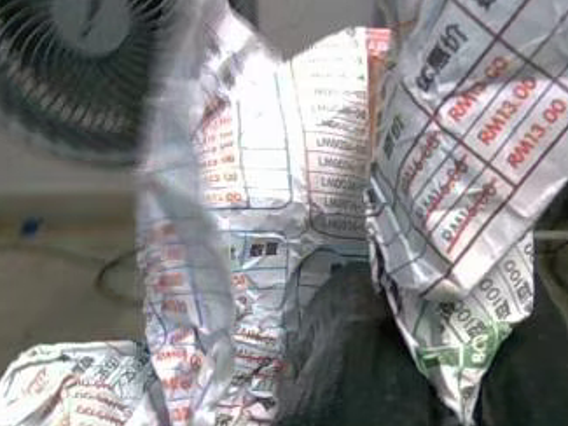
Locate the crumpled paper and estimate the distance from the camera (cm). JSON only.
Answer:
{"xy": [336, 173], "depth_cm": 10.2}

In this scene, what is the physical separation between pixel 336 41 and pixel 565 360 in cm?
6.2

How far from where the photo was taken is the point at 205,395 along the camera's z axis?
0.322ft

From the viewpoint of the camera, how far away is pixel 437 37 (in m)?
0.06

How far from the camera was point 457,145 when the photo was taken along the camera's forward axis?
0.200ft

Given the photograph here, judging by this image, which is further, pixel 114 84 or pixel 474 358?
pixel 114 84

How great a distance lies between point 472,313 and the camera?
0.06 metres

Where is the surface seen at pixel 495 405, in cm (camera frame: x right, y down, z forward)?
(1.8, 1.7, 6.0)

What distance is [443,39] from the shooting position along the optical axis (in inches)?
2.40

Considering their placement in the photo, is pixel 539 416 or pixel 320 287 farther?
pixel 320 287

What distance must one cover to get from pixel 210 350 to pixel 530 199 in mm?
54

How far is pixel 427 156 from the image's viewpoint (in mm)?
62

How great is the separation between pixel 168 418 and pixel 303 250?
0.098 ft

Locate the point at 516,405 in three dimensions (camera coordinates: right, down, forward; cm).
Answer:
(2.0, 1.6, 5.8)

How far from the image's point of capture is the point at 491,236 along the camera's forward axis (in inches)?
2.40

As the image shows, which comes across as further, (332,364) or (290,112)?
(290,112)

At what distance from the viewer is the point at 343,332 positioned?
65 millimetres
